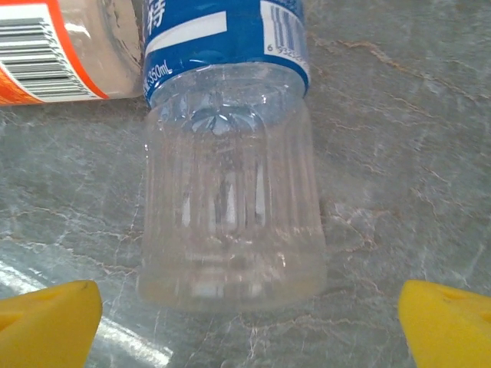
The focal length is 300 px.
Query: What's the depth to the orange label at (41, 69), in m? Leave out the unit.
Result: 0.099
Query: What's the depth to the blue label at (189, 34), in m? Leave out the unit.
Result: 0.090
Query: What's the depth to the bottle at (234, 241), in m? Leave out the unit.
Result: 0.091
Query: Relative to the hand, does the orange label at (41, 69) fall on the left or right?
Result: left
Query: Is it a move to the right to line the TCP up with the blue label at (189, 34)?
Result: No.
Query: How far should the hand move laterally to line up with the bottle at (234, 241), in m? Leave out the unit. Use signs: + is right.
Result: -0.005
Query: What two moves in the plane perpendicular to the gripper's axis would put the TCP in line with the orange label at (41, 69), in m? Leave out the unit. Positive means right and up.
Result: -0.069, 0.063
